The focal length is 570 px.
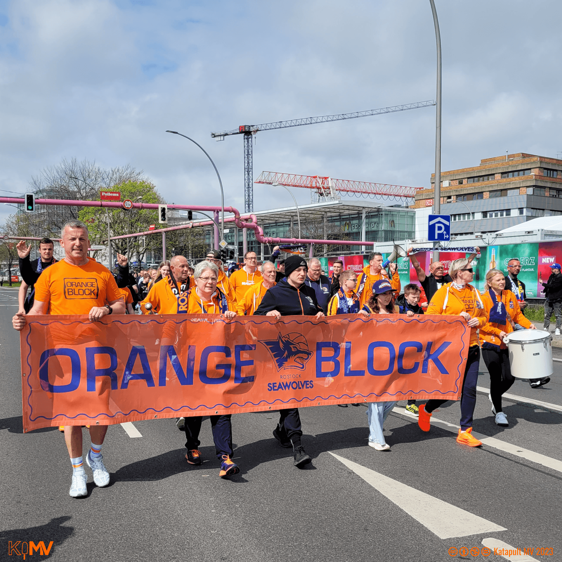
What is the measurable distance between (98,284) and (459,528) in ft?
10.5

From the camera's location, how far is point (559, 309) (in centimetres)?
1511

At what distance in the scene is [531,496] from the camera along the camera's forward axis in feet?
13.9

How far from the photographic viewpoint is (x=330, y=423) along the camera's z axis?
6547 mm

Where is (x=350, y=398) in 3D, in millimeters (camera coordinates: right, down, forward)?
(667, 1139, 5551)

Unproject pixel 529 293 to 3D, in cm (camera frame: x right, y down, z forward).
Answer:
(832, 41, 1922)

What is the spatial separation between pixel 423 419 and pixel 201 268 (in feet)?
9.28

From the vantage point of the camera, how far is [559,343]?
13656mm

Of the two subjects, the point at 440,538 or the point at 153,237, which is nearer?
the point at 440,538

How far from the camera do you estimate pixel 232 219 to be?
41.6m

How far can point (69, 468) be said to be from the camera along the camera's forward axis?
16.2ft

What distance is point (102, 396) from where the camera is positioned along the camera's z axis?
4684mm

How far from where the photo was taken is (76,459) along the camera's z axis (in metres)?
4.38

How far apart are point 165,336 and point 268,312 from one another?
3.15 ft

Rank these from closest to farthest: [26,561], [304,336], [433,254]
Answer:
[26,561] < [304,336] < [433,254]

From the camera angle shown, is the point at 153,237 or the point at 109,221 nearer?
the point at 109,221

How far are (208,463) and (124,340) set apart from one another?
4.35 ft

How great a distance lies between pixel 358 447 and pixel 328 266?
25.1m

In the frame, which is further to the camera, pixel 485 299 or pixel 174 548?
pixel 485 299

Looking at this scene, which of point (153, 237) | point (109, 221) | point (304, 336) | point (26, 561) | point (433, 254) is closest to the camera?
point (26, 561)

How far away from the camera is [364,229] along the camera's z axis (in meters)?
67.9

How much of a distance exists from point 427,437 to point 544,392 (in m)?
3.14

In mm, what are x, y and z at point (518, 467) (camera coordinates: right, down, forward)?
(2036, 1602, 4926)
